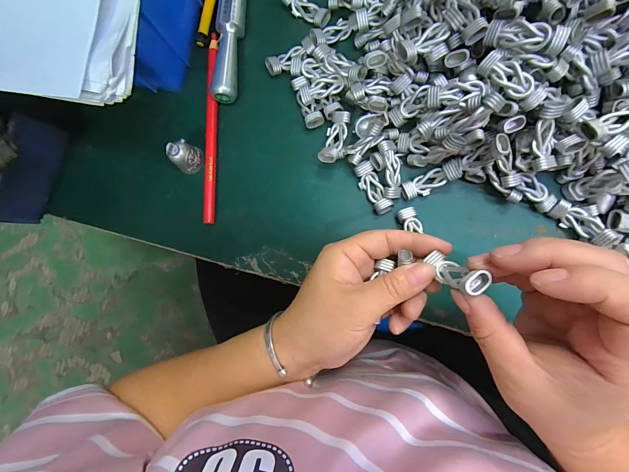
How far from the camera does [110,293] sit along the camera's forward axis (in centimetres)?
113.2

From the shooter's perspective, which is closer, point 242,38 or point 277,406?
point 277,406

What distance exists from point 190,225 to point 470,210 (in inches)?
9.47

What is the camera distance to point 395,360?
321 millimetres

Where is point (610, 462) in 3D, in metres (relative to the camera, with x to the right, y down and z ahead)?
(0.164, 0.126, 0.167)

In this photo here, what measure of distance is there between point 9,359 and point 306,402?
1694 millimetres

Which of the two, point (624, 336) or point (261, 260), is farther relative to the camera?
point (261, 260)

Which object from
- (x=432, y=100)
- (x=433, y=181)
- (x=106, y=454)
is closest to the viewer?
(x=106, y=454)

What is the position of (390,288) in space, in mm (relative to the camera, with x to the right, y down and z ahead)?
(47, 32, 187)

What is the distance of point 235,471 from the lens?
5.58 inches

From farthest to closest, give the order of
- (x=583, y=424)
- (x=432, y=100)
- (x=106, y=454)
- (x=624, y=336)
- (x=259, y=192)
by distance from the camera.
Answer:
(x=259, y=192) > (x=432, y=100) > (x=106, y=454) > (x=583, y=424) > (x=624, y=336)

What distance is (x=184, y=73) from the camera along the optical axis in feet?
0.889

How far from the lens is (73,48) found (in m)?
0.178

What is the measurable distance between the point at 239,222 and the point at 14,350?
162.0cm

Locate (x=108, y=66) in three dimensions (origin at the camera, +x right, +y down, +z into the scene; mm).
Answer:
(-121, -100, 178)

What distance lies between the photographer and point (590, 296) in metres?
0.123

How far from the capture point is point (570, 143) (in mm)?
204

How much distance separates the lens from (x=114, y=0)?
0.179 metres

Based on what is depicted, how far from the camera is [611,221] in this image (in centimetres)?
22.2

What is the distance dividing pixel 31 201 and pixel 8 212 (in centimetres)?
2.2

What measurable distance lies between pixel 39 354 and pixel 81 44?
5.193 ft

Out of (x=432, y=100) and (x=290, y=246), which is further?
(x=290, y=246)

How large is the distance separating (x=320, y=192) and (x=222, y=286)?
0.228 m
